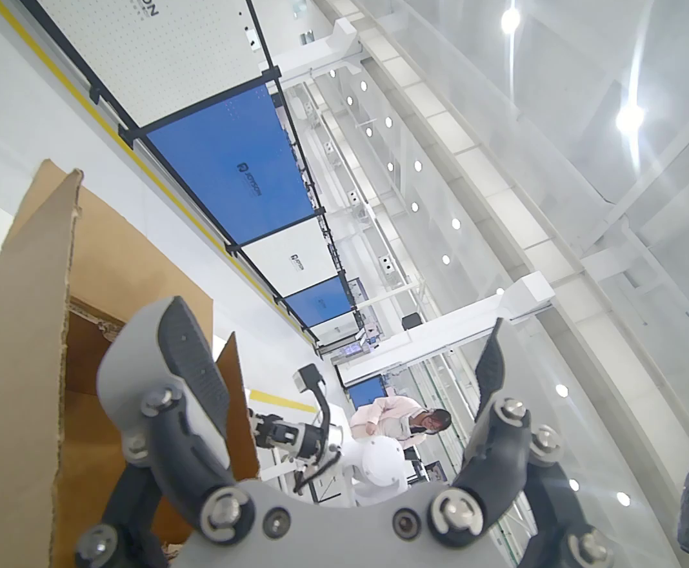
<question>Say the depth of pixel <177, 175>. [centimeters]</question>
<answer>~248.0 centimeters.</answer>
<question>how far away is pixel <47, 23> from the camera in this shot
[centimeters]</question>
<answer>~151.1 centimeters.</answer>
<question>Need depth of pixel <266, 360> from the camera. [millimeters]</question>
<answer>~3185 millimeters.</answer>
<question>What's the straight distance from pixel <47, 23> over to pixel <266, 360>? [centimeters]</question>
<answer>~284.7 centimeters.</answer>
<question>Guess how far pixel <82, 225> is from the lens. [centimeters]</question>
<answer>~29.7 centimeters.</answer>
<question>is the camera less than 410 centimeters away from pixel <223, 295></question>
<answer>Yep.</answer>
